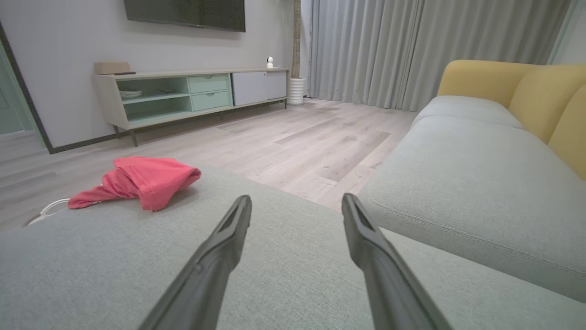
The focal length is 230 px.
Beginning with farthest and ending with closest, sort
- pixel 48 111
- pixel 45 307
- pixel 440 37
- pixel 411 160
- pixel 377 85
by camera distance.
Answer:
pixel 377 85, pixel 440 37, pixel 48 111, pixel 411 160, pixel 45 307

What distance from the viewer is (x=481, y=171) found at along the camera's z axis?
57.6 centimetres

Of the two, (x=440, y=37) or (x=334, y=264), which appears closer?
(x=334, y=264)

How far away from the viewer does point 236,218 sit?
0.298ft

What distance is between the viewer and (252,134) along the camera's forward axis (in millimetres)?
2062

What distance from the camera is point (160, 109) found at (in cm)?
200.9

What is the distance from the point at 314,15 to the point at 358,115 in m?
1.919

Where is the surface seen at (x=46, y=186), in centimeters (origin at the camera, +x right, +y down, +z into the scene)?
(-137.9, 1.7, 119.4)

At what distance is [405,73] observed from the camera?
10.254 feet

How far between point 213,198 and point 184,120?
2.361 m

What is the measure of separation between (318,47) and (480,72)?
2.423 meters

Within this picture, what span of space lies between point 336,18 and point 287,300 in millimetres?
4115

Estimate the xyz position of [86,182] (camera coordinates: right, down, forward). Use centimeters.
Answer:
(-117.5, -0.6, 124.5)

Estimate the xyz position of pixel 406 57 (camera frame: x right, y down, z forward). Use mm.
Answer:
(1554, -1723, 3050)

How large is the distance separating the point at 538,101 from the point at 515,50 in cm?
187.5

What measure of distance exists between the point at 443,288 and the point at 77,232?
528mm

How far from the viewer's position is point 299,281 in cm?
26.2

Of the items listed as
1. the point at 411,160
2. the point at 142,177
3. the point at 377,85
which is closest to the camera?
the point at 142,177

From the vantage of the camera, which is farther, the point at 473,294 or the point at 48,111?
the point at 48,111

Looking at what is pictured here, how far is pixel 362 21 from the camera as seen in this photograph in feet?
10.432

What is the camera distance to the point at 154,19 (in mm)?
1792

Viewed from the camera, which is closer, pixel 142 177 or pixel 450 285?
pixel 450 285

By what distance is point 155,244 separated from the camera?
0.313 meters
